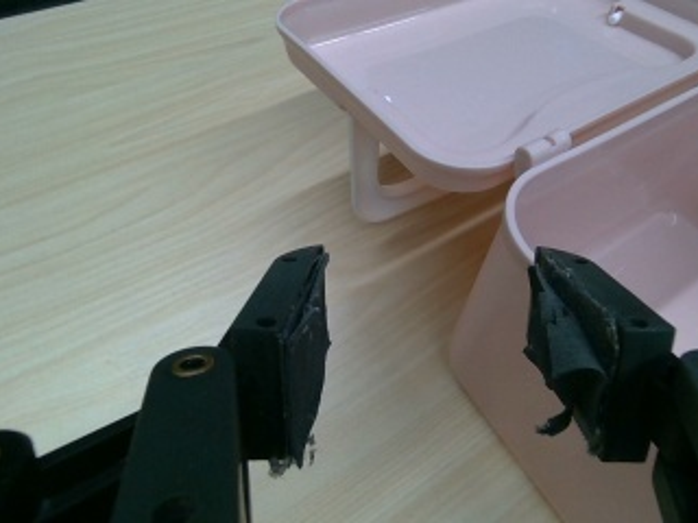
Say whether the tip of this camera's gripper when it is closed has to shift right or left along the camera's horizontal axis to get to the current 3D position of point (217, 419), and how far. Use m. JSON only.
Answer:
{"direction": "left", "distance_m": 0.036}

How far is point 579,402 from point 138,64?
1.314ft

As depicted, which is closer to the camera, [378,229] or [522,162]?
[522,162]

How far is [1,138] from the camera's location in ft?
1.09

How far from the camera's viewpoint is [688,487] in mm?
62

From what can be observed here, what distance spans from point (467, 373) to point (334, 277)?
9.5 cm

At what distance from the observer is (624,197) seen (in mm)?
238

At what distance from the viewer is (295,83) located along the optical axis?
0.37 meters

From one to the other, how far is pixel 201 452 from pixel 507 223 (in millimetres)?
117

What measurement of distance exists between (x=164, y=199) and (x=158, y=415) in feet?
0.88

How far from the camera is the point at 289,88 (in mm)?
366

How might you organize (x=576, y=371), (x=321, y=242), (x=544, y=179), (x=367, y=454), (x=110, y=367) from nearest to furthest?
1. (x=576, y=371)
2. (x=544, y=179)
3. (x=367, y=454)
4. (x=110, y=367)
5. (x=321, y=242)

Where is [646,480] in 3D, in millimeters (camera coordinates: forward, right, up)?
(131, 87, -65)

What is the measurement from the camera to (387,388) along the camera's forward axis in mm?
244

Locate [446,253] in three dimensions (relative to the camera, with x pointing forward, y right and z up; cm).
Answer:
(28.8, 6.0, 0.5)

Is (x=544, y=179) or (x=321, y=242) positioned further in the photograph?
(x=321, y=242)

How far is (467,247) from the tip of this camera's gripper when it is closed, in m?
0.19

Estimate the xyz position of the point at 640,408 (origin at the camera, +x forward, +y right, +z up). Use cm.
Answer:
(7.2, 4.7, -2.4)

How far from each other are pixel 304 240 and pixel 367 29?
0.415ft

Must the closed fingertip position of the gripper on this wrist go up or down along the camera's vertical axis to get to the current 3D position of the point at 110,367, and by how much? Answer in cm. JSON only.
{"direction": "down", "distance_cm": 4.6}

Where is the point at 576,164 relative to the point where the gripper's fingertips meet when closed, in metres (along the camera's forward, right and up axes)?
(0.055, 0.064, 0.043)

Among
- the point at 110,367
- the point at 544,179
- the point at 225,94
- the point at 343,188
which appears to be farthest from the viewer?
the point at 225,94

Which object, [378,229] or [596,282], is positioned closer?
[596,282]

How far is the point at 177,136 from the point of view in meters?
0.34

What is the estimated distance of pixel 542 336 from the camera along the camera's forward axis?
8.9 centimetres

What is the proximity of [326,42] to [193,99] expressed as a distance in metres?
0.14

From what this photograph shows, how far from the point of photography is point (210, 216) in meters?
0.30
